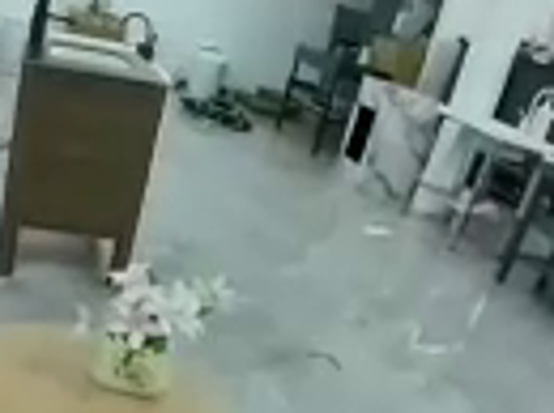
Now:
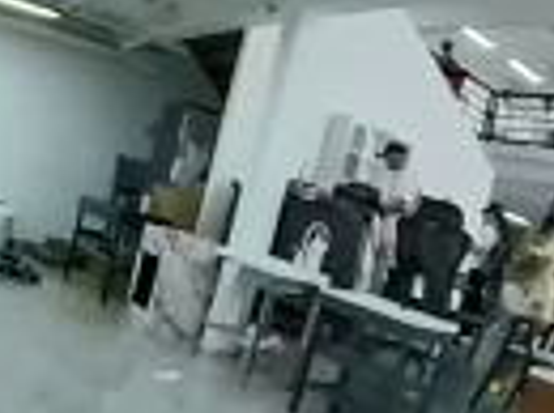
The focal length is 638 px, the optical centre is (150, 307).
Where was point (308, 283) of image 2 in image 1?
[532, 150]
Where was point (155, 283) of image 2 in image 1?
[370, 138]
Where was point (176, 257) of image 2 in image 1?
[394, 112]
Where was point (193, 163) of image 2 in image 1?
[418, 17]
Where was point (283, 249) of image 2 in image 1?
[508, 112]
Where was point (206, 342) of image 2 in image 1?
[417, 203]
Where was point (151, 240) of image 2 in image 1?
[369, 94]
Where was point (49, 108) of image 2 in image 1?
out of view
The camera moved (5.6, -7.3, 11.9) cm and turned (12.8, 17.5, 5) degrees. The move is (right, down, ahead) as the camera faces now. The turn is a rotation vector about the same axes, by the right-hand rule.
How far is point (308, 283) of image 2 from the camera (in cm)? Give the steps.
Match in image 1: (532, 150)
Lens distortion: too large to triangulate
Estimated depth ≈ 402.3 cm
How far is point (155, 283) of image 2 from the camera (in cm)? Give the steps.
Match in image 1: (370, 138)
Lens distortion: too large to triangulate
Estimated depth ≈ 528.9 cm
